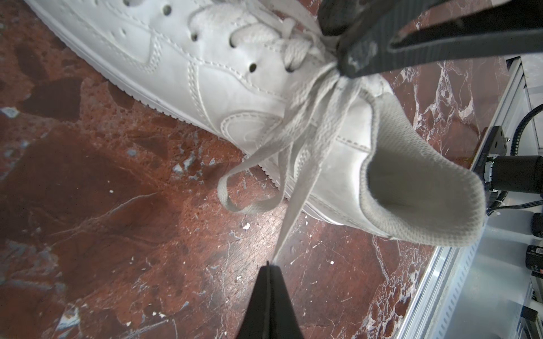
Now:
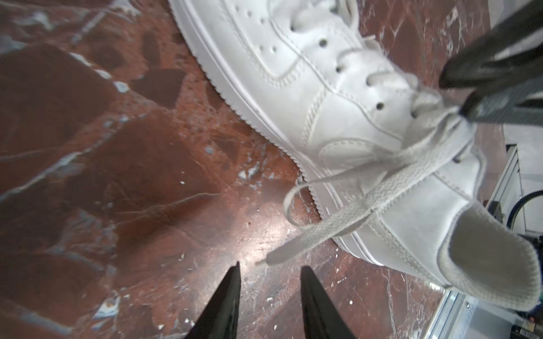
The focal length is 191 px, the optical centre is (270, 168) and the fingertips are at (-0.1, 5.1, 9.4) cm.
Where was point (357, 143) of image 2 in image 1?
[243, 114]
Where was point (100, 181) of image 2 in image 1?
[20, 210]
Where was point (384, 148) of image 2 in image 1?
[270, 114]
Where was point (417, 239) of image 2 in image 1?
[337, 200]
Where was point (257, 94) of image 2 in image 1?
[145, 84]
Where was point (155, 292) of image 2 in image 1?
[113, 296]
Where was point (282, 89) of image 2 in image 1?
[155, 73]
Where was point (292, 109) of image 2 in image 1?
[177, 92]
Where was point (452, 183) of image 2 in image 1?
[343, 137]
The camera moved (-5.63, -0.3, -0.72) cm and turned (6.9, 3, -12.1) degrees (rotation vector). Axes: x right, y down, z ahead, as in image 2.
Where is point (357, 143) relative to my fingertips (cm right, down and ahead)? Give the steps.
In image 1: (243, 114)
Lens distortion: small
Without the rotation = (243, 114) rotated by (-6.9, -3, 12.1) degrees = (243, 132)
Disparity in x = 243 - 357 = -114 px
Pixels from centre = 243 - 270 = -27 px
Depth = (focal length × move right - pixels from centre × move ahead) / disparity = (191 × (-5.63) - (-27) × (-0.72)) / (-114) = (-1075.33 - 19.44) / (-114) = -1094.77 / (-114) = 9.6 cm
Right of the camera = (x - centre x) × depth / focal length = (357 - 270) × 9.6 / 191 = 4.4 cm
Down from the camera = (y - centre y) × depth / focal length = (143 - 168) × 9.6 / 191 = -1.3 cm
Offset = (right, down, depth) - fingertips = (4.4, -1.3, 9.6) - (-0.1, 5.1, 9.4) = (4.5, -6.4, 0.2) cm
Would the fingertips close on that exact spot? no
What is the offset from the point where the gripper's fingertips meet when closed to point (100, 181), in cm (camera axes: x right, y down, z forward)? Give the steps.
In image 1: (20, 210)
Lens distortion: small
Without the rotation = (20, 210) rotated by (-6.9, -3, 12.1) degrees = (-20, 178)
Disparity in x = -20 - 100 = -120 px
Pixels from centre = -20 - 270 = -290 px
Depth = (focal length × move right - pixels from centre × move ahead) / disparity = (191 × (-5.63) - (-290) × (-0.72)) / (-120) = (-1075.33 - 208.8) / (-120) = -1284.13 / (-120) = 10.7 cm
Right of the camera ≈ -9.6 cm
Down from the camera ≈ 0.6 cm
Offset = (right, down, depth) - fingertips = (-9.6, 0.6, 10.7) - (-0.1, 5.1, 9.4) = (-9.5, -4.5, 1.3) cm
Would the fingertips close on that exact spot? no
